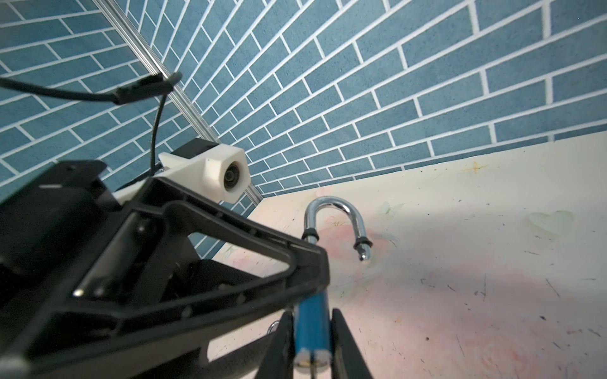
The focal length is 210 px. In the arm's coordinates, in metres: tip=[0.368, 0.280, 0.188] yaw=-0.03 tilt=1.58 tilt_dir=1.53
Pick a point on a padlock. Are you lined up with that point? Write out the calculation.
Padlock: at (312, 324)
Where the gripper would land if it went straight down: below the picture
Gap right in the picture ≈ 0.009 m
Gap up in the picture ≈ -0.012 m (as if seen from straight overhead; perspective puts the point's pixel above the landing spot)
Picture right, in the arm's axes = (cos(yaw), sin(yaw)) = (cos(-0.03), sin(-0.03)) = (1.000, -0.030)
Picture up, in the arm's axes = (-sin(yaw), cos(yaw)) = (0.030, 1.000)
Move = gap right × picture right + gap up × picture up = 0.009 × (1.000, -0.030) + (-0.012) × (0.030, 1.000) = (0.009, -0.012) m
Target = tip + move = (0.368, 0.280) + (0.009, -0.012) = (0.377, 0.268) m
Distance to move = √(0.009² + (-0.012)²) = 0.015 m
Lined up (within 0.02 m)? 0.015 < 0.02, so yes
